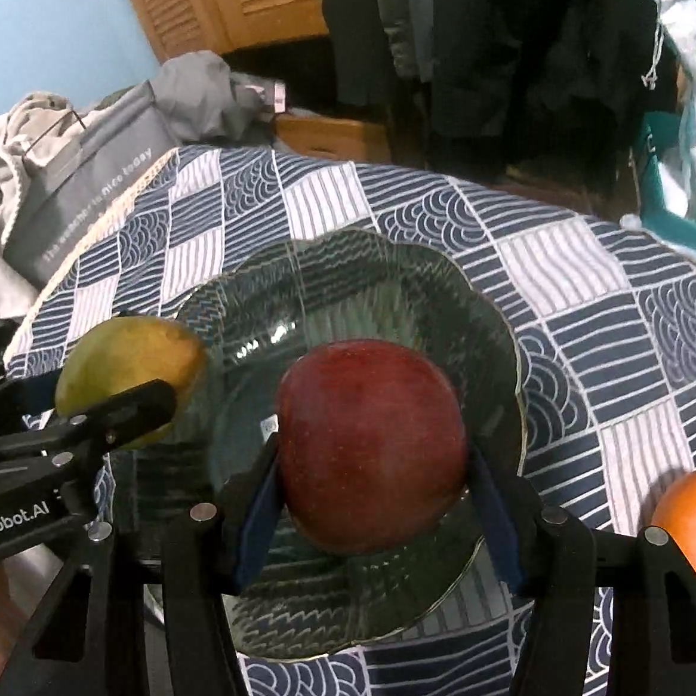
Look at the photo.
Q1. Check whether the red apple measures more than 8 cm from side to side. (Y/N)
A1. N.

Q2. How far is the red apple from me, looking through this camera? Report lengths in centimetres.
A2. 8.7

